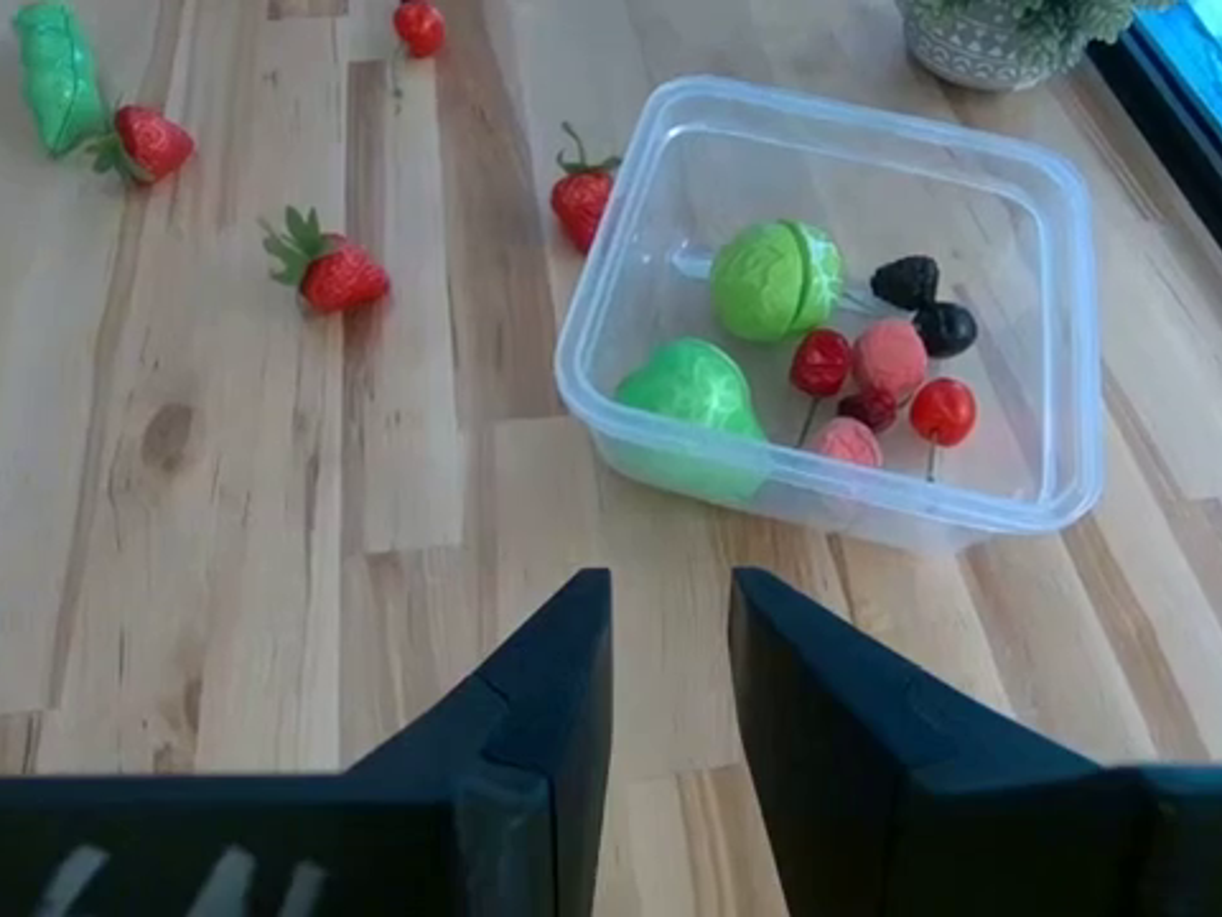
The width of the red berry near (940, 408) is 2.5 cm.
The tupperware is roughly 17.4 cm across.
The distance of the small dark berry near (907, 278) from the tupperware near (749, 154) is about 8.7 cm.
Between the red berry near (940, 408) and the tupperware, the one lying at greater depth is the tupperware.
